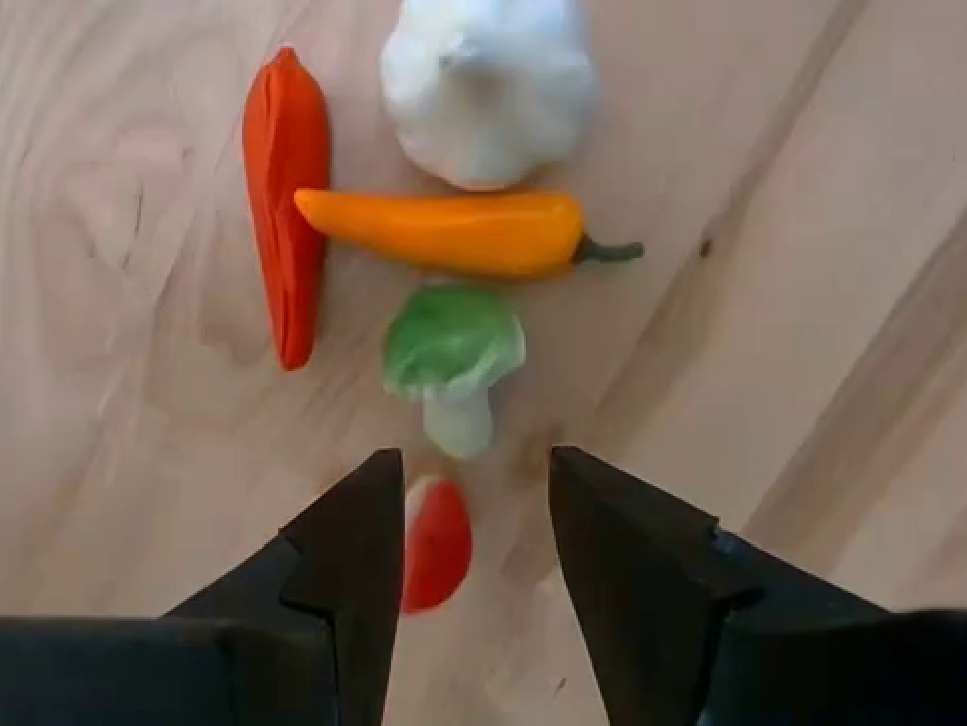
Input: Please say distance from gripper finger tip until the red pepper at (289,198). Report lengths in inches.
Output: 2.4 inches.
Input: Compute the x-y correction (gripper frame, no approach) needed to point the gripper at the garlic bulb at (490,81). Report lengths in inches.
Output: 0.1 inches right, 2.5 inches up.
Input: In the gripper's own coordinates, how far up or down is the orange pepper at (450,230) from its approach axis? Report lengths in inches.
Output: 1.5 inches up.
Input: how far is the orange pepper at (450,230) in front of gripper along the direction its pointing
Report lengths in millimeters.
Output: 23 millimeters.
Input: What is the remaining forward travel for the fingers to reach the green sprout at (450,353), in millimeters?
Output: 13 millimeters.
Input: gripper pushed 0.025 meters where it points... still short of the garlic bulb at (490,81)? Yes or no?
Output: No.
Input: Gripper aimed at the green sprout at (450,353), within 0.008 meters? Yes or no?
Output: No.
